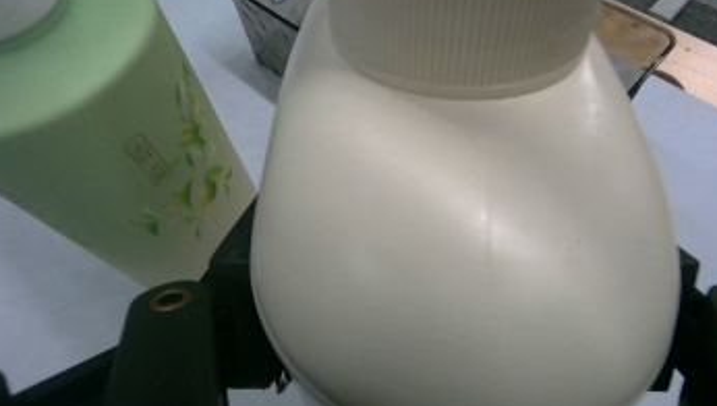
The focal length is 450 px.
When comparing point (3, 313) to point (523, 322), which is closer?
point (523, 322)

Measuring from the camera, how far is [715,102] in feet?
1.140

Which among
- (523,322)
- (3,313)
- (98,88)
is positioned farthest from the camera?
(3,313)

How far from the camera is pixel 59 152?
5.12 inches

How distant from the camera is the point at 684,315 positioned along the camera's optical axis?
0.234 feet

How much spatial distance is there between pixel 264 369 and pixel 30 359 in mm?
268

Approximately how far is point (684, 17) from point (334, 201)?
5.227 feet

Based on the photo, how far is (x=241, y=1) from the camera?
1.015 ft

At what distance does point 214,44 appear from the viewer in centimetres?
38.9

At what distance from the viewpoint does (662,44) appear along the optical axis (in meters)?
0.267

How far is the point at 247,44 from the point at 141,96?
0.270 m

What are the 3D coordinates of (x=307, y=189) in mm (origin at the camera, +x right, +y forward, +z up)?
(-8, 69, 2)

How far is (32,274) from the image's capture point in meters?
0.301

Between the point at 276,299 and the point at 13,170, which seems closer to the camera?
the point at 276,299

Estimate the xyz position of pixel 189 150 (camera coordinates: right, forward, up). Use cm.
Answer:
(-6.1, 16.8, 1.9)

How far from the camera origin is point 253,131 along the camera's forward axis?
342 millimetres

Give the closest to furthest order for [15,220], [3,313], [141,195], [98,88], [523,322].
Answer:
[523,322] → [98,88] → [141,195] → [3,313] → [15,220]

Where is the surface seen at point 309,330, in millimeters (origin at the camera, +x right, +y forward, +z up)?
(-7, 64, -18)

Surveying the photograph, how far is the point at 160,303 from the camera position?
0.236ft

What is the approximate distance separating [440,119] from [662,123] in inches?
13.08

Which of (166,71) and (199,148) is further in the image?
(199,148)

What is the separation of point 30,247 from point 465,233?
340mm

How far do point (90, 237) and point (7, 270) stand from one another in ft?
0.605
